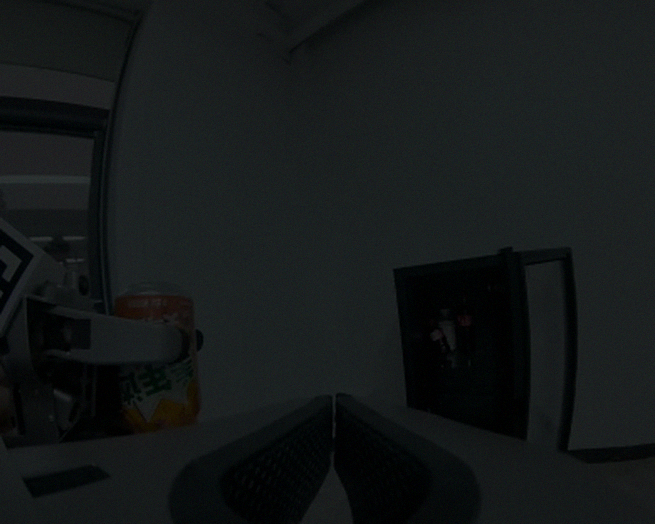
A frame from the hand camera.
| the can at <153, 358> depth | 133 mm |
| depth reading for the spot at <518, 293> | 603 mm |
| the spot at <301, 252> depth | 1361 mm |
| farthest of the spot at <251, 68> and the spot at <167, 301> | the spot at <251, 68> |
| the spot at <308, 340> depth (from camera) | 1315 mm |
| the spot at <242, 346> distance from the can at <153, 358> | 987 mm |
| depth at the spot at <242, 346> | 1034 mm |
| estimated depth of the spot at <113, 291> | 714 mm |
